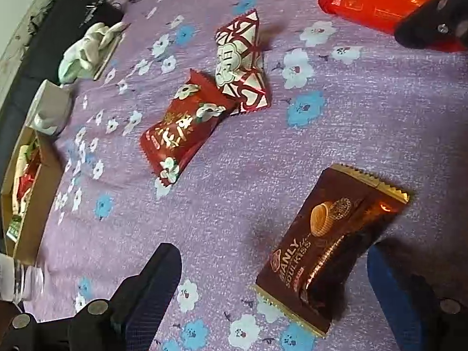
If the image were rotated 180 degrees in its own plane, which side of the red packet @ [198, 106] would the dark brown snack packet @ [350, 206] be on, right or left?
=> Left.
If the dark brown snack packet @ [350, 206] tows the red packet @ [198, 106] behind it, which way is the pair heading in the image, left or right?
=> Right.
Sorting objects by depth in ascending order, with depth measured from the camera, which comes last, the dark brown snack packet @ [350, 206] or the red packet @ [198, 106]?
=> The red packet.
